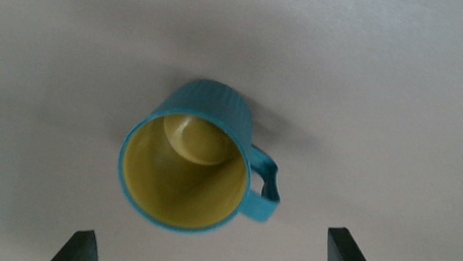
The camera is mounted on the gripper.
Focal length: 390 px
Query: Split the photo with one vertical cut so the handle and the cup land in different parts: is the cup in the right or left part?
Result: left
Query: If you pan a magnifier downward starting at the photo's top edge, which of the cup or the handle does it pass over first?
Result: the cup
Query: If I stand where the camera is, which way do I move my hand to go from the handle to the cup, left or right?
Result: left
